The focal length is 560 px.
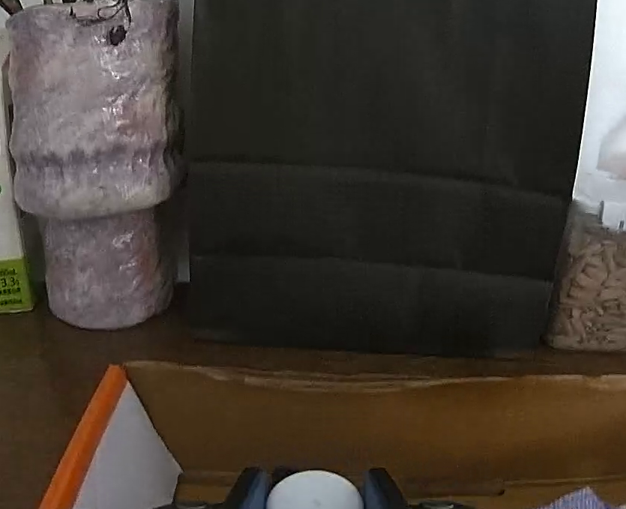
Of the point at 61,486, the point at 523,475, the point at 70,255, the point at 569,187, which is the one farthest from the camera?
the point at 70,255

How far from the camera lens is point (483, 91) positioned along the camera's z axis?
1.098ft

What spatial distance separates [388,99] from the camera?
34.5cm

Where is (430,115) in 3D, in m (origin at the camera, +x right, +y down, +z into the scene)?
(0.074, -0.090, 0.345)

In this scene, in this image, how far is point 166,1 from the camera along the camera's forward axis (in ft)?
1.15

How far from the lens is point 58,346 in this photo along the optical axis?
38.4 cm

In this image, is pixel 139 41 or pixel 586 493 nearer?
pixel 586 493

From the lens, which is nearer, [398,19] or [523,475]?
[523,475]

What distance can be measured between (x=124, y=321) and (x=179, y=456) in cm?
17.5

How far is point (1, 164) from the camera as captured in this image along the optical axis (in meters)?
0.38

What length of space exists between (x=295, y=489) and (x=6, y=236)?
37.7cm

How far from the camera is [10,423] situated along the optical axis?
298 mm

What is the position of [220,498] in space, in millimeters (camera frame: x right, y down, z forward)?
(-46, 118, 253)

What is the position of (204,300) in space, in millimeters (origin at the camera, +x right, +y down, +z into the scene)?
(-77, 32, 392)

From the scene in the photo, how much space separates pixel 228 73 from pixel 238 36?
0.082ft

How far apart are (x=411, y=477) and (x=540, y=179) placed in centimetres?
20.9

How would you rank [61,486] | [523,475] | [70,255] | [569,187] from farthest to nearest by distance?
[70,255]
[569,187]
[523,475]
[61,486]

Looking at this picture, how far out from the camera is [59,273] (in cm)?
39.8

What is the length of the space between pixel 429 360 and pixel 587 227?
0.15 m

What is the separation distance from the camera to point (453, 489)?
26.2 centimetres

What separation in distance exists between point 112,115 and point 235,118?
0.266 ft

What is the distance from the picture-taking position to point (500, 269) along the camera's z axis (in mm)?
372

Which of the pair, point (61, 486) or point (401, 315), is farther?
point (401, 315)
